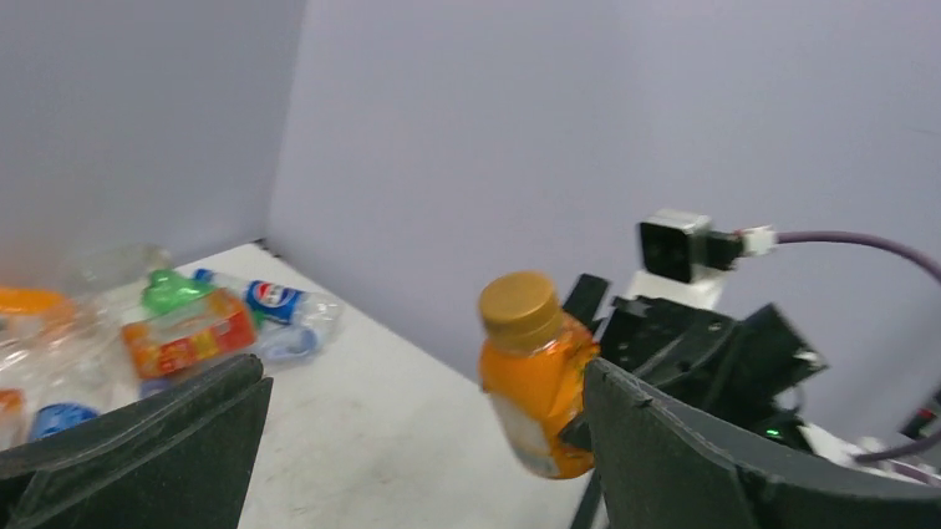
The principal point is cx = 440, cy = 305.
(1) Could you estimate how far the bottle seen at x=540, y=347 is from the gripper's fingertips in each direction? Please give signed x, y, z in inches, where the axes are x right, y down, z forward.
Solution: [2.2, 0.2, 4.7]
